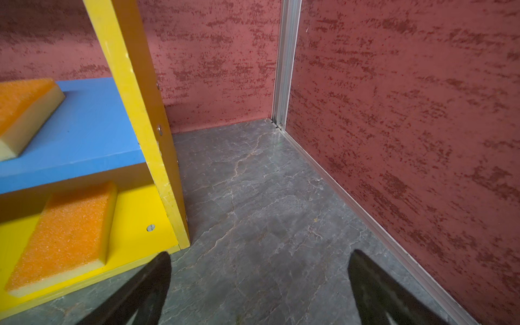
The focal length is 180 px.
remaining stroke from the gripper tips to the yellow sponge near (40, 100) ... 103 mm
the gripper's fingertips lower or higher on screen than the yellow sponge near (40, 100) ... lower
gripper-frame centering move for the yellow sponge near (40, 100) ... 186 mm to the left, then 58 mm up
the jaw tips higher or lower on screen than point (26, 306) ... higher
